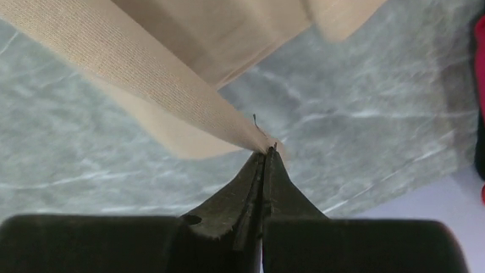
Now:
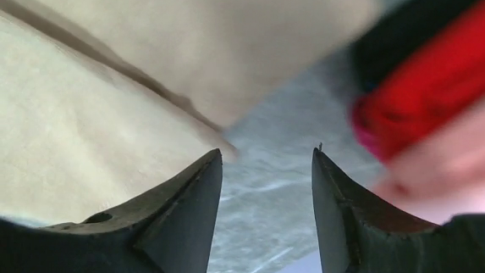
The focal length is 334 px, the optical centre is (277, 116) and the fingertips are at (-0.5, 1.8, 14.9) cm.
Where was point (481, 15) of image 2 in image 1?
out of view
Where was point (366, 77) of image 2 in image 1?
out of view
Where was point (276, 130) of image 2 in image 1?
[396, 43]
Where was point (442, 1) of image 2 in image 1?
out of view
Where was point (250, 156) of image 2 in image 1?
[363, 68]
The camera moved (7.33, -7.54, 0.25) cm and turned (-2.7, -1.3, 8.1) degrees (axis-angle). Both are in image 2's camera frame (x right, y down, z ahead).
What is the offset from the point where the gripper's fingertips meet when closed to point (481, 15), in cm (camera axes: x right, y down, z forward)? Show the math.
Same point in image 1: out of view, so can't triangulate
Estimated depth ≈ 14.1 cm
Right of the camera = (x - centre x) · depth / focal length = (481 - 277) · 14.1 / 334 = 8.6 cm
Down from the camera = (y - centre y) · depth / focal length = (15 - 116) · 14.1 / 334 = -4.3 cm
From the fingertips = (right, down, depth) - fingertips = (8.6, -4.3, 14.1) - (-0.5, 1.8, 14.9) = (9.1, -6.1, -0.8) cm
Between the fingers? no
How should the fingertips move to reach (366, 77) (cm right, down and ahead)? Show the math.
Same point in image 1: out of view, so can't triangulate
Estimated depth ≈ 16.9 cm
Right of the camera = (x - centre x) · depth / focal length = (366 - 277) · 16.9 / 334 = 4.5 cm
Down from the camera = (y - centre y) · depth / focal length = (77 - 116) · 16.9 / 334 = -2.0 cm
From the fingertips = (right, down, depth) - fingertips = (4.5, -2.0, 16.9) - (-0.5, 1.8, 14.9) = (5.0, -3.8, 2.0) cm
Between the fingers? no
